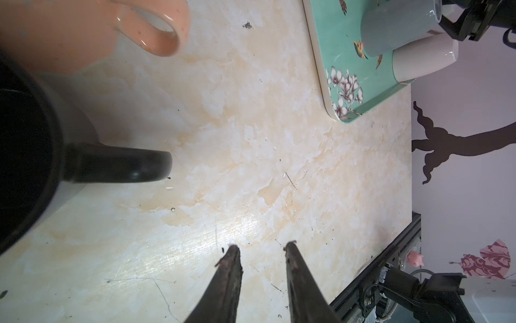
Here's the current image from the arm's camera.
Prompt: If this photo were rotated 90 degrees clockwise, would the grey glazed ceramic mug located at column 393, row 25 be below or above the peach-handled mug located at column 56, row 35?
[a] above [b] below
Response: [b] below

Prompt: Coming at the grey glazed ceramic mug located at column 393, row 25 from the same side as the peach-handled mug located at column 56, row 35: is that the right or left in the camera image?
[a] left [b] right
Response: [a] left

Prompt: Say the black mug located at column 54, row 156 is blown leftward. Does it drift toward the edge or the middle of the image?
[a] the middle [b] the edge
Response: [b] the edge

Prompt: Consider two claims. First: the black mug located at column 54, row 156 is farther from the lens than the grey glazed ceramic mug located at column 393, row 25. Second: the grey glazed ceramic mug located at column 393, row 25 is farther from the lens than the black mug located at column 54, row 156. Which one is wrong, the second claim or the first claim?
[a] the second claim [b] the first claim
Response: [b] the first claim

Prompt: In a y-up frame laid over the photo, is the y component of the offset vector from the black mug located at column 54, row 156 toward the peach-handled mug located at column 56, row 35 negative or positive?
[a] negative [b] positive
Response: [b] positive

